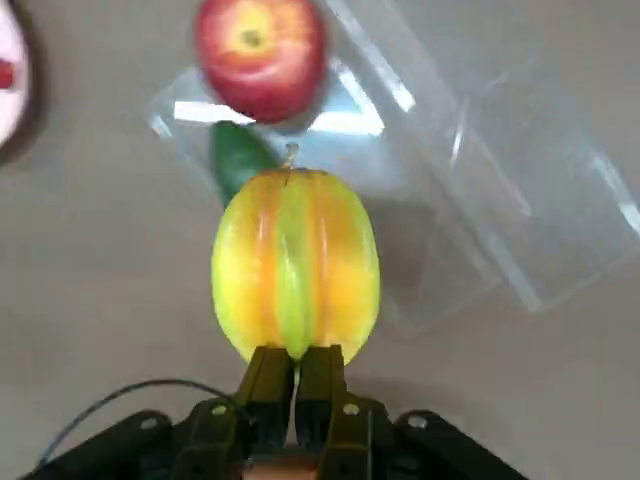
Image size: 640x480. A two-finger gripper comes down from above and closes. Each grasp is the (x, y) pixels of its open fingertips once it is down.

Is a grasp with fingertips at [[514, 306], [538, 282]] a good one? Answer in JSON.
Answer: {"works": true}

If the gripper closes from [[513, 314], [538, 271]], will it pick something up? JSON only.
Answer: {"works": true}

